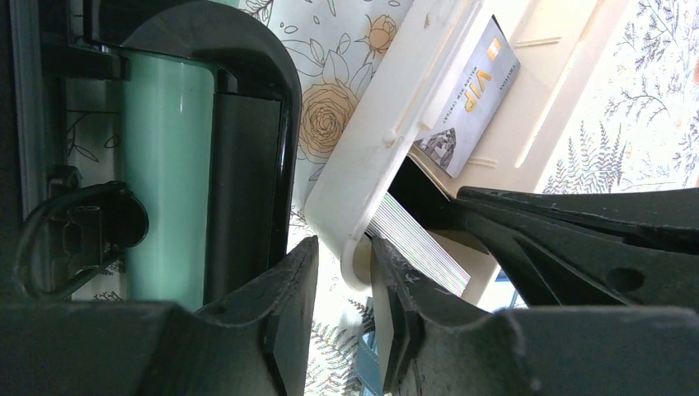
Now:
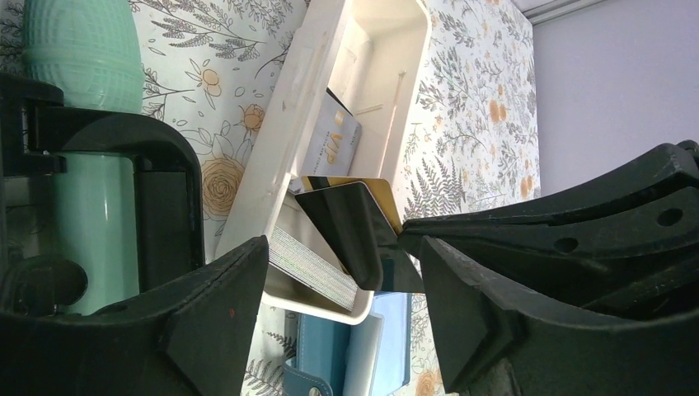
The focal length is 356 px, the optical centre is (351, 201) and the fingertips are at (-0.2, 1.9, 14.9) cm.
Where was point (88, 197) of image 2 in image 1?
[161, 116]
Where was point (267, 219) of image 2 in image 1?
[378, 180]
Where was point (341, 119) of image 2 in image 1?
[496, 51]
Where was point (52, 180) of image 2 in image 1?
[122, 87]
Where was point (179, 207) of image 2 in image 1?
[266, 146]
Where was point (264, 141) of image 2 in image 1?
[389, 69]
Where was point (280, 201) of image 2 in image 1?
[400, 160]
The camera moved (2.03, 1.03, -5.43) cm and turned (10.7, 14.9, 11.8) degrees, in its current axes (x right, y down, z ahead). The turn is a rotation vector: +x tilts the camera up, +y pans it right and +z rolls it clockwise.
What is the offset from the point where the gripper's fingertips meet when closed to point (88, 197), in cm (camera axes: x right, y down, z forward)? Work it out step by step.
In image 1: (161, 116)
Lens distortion: small
Corrected for the turn = (161, 116) rotated by (-10.7, -14.9, -11.8) degrees = (15, 232)
Disparity in x = 15 - 88 = -73 px
Pixels from centre = 15 - 351 = -336 px
Depth = (focal length × move right - pixels from centre × move ahead) / disparity = (356 × 2.03 - (-336) × (-5.43)) / (-73) = (722.68 - 1824.48) / (-73) = -1101.8 / (-73) = 15.1 cm
Right of the camera = (x - centre x) × depth / focal length = (88 - 351) × 15.1 / 356 = -11.2 cm
Down from the camera = (y - centre y) × depth / focal length = (197 - 201) × 15.1 / 356 = -0.2 cm
Offset = (right, down, depth) - fingertips = (-11.2, -0.2, 15.1) - (-0.2, 1.9, 14.9) = (-11.0, -2.1, 0.2) cm
Between the fingers? no
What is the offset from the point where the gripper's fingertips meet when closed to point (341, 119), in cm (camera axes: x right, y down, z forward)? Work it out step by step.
In image 1: (496, 51)
Lens distortion: small
Corrected for the turn = (496, 51) rotated by (-10.7, -14.9, -11.8) degrees = (369, 116)
Disparity in x = 369 - 341 = 28 px
Pixels from centre = 369 - 351 = 18 px
Depth = (focal length × move right - pixels from centre × move ahead) / disparity = (356 × 2.03 - 18 × (-5.43)) / 28 = (722.68 - (-97.74)) / 28 = 820.42 / 28 = 29.3 cm
Right of the camera = (x - centre x) × depth / focal length = (341 - 351) × 29.3 / 356 = -0.8 cm
Down from the camera = (y - centre y) × depth / focal length = (119 - 201) × 29.3 / 356 = -6.7 cm
Offset = (right, down, depth) - fingertips = (-0.8, -6.7, 29.3) - (-0.2, 1.9, 14.9) = (-0.6, -8.6, 14.4) cm
Between the fingers? no
